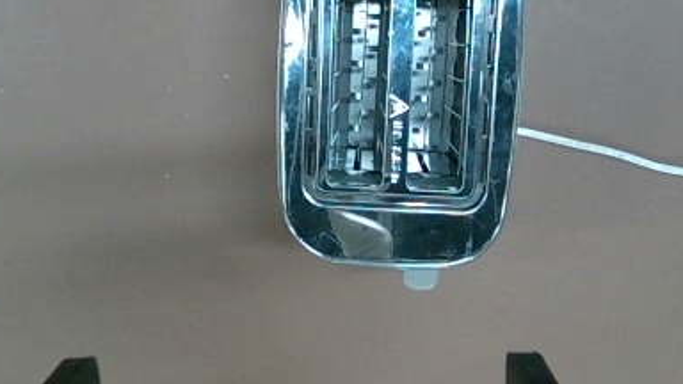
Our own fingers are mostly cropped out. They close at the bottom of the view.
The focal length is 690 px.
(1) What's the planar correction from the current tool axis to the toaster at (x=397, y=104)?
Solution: It's 44mm to the right and 35mm up.
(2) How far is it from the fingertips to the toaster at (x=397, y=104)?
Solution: It measures 288mm.
